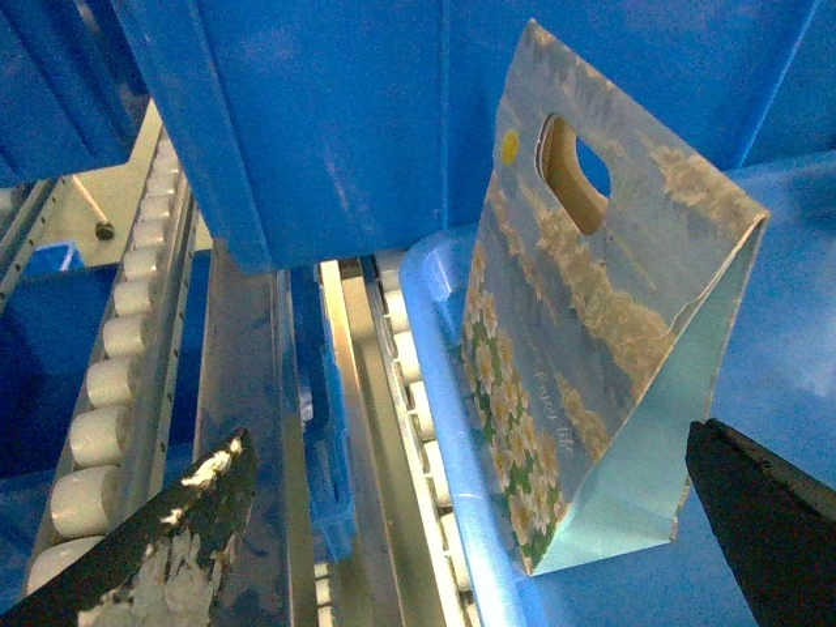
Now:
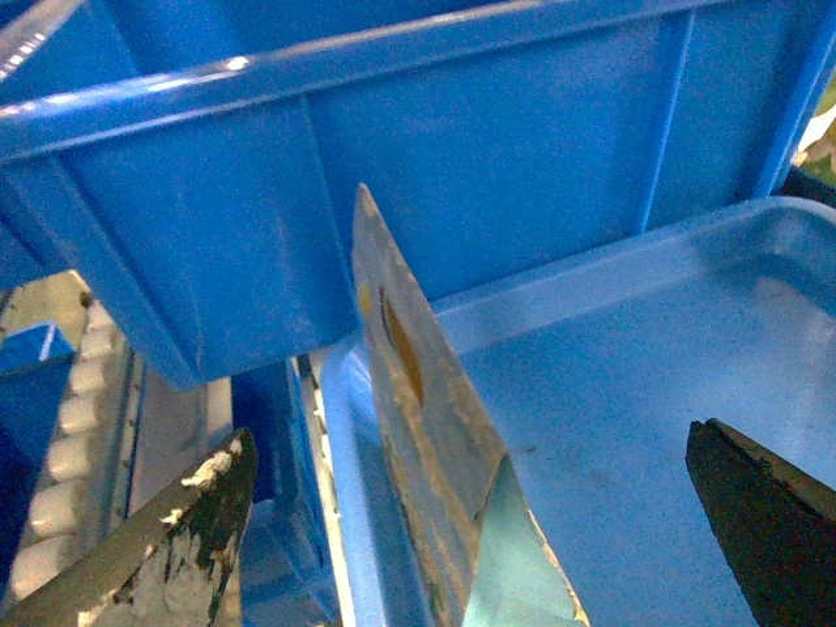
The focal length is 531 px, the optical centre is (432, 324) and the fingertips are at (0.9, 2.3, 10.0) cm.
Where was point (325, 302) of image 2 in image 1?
[395, 210]
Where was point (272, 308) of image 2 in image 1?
[346, 210]
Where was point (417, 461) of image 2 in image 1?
[560, 307]
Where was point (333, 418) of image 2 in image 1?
[416, 317]
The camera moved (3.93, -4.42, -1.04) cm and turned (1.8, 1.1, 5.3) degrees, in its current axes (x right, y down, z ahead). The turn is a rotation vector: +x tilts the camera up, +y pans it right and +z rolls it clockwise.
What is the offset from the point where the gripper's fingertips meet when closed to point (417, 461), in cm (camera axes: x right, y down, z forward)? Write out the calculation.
Match in image 1: (560, 307)
Lens distortion: small
Corrected for the turn = (560, 307) rotated by (-1.8, -1.1, -5.3) degrees = (548, 312)
Parallax in y = 312 - 461 = -149 px
Pixels from centre = 312 - 324 = -12 px
Depth = (focal length * move down - pixels from centre * move ahead) / parallax = (531 * (-4.42) - (-12) * (-1.04)) / (-149) = (-2347.02 - 12.48) / (-149) = -2359.5 / (-149) = 15.8 cm
Right of the camera = (x - centre x) * depth / focal length = (417 - 432) * 15.8 / 531 = -0.4 cm
Down from the camera = (y - centre y) * depth / focal length = (461 - 324) * 15.8 / 531 = 4.1 cm
From the fingertips = (right, down, depth) - fingertips = (-0.4, 4.1, 15.8) - (0.9, 2.3, 10.0) = (-1.3, 1.8, 5.8) cm
Would the fingertips close on that exact spot? no
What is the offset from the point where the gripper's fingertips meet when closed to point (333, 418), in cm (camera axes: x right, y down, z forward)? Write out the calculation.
Match in image 1: (416, 317)
Lens distortion: small
Corrected for the turn = (416, 317) rotated by (-1.8, -1.1, -5.3) degrees = (406, 336)
Parallax in y = 336 - 418 = -82 px
Pixels from centre = 336 - 324 = 12 px
Depth = (focal length * move down - pixels from centre * move ahead) / parallax = (531 * (-4.42) - 12 * (-1.04)) / (-82) = (-2347.02 - (-12.48)) / (-82) = -2334.54 / (-82) = 28.5 cm
Right of the camera = (x - centre x) * depth / focal length = (333 - 432) * 28.5 / 531 = -5.3 cm
Down from the camera = (y - centre y) * depth / focal length = (418 - 324) * 28.5 / 531 = 5.0 cm
From the fingertips = (right, down, depth) - fingertips = (-5.3, 5.0, 28.5) - (0.9, 2.3, 10.0) = (-6.2, 2.7, 18.5) cm
Would the fingertips close on that exact spot? no
